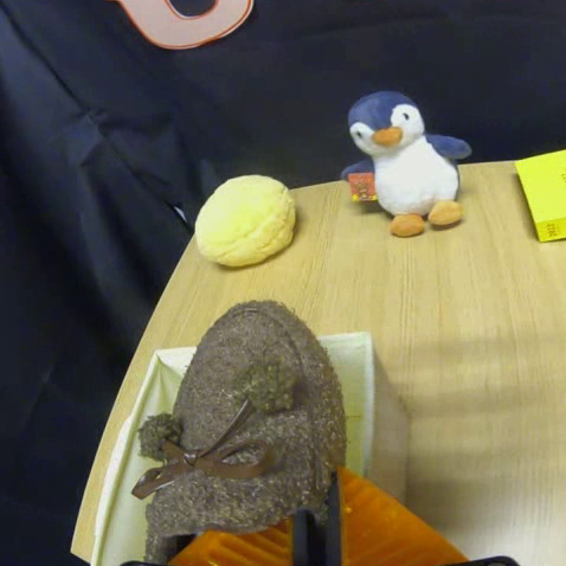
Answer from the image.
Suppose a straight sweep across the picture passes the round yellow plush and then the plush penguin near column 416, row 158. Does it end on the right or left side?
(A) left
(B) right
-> (B)
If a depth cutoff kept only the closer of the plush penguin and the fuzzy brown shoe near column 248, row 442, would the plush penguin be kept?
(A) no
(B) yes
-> (A)
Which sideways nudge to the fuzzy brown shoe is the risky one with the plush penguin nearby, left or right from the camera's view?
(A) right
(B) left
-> (A)
